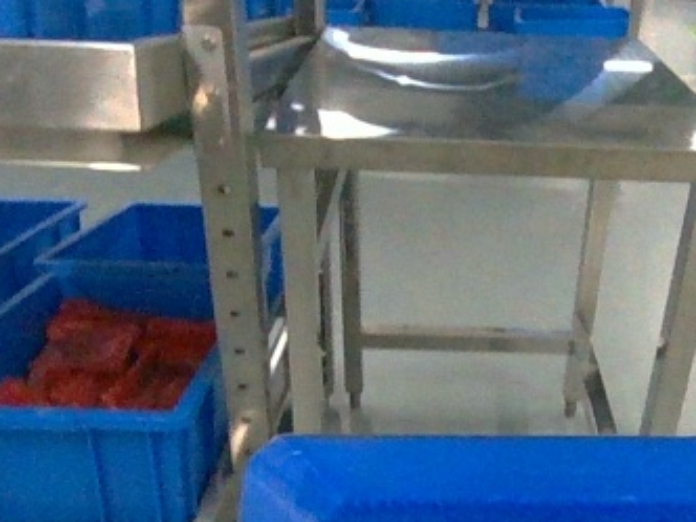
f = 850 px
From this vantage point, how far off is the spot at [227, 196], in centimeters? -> 91.0 centimeters
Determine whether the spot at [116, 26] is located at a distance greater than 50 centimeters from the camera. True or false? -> true
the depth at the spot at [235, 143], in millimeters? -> 883 millimeters
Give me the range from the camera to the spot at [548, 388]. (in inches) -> 74.0 inches
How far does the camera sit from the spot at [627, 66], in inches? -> 50.1 inches
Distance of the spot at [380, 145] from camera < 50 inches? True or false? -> true
